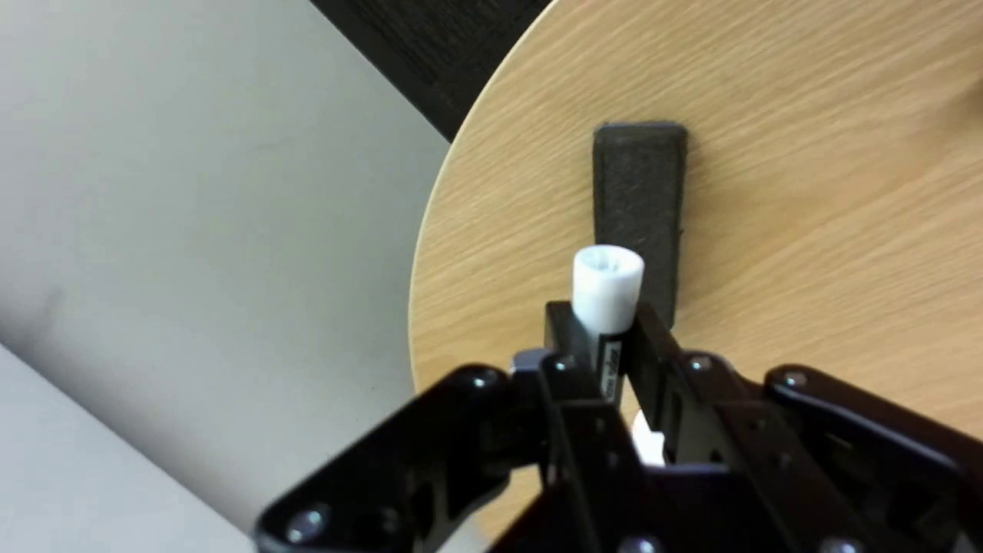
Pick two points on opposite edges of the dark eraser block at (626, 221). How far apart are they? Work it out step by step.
Actual size ≈ 4.7 cm
Edges: (594, 220), (679, 225)
Size in pixels = √((679 − 594)² + (225 − 220)²) = 85 px
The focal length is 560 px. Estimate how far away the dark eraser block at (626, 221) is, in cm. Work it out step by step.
Depth = focal length × actual size ÷ size in pixels = 560 × 4.7 ÷ 85 = 31.0 cm
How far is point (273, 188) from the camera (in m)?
0.674
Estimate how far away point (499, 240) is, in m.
0.379
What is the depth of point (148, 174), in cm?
56.4
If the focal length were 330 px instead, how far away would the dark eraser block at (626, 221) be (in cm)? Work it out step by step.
Depth = focal length × actual size ÷ size in pixels = 330 × 4.7 ÷ 85 = 18.2 cm
